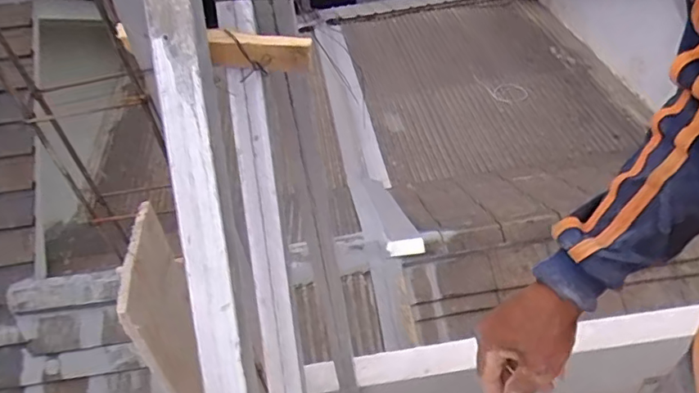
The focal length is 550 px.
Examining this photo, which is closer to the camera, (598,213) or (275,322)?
(598,213)

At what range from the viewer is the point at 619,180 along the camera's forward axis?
46.1 cm

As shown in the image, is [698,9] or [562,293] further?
[562,293]

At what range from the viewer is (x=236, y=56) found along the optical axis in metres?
0.519

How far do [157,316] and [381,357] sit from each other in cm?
68.3

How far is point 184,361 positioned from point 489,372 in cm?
48.9

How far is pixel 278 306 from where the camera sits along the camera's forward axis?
0.570 m

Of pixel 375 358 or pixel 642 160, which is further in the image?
pixel 375 358

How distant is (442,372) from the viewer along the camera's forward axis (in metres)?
1.307

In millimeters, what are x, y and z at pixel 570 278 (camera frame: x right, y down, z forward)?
(181, 67, 451)

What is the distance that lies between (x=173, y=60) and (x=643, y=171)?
376 mm

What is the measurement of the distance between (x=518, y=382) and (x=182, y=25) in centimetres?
40.7

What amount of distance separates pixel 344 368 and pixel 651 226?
84.6 centimetres

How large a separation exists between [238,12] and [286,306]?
0.975 feet

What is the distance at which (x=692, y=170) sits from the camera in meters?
0.417

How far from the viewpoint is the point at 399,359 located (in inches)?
52.27

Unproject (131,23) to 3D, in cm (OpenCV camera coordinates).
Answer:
(-18.2, -14.5, 46.1)

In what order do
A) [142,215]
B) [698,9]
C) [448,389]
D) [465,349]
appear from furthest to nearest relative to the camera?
[448,389] > [465,349] > [142,215] > [698,9]

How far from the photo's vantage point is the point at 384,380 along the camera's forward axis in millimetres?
1290

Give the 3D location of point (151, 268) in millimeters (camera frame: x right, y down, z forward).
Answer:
(-273, 100, 763)

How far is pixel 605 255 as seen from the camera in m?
0.437

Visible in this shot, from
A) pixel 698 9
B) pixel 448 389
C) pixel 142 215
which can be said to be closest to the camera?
pixel 698 9

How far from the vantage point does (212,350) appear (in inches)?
17.33
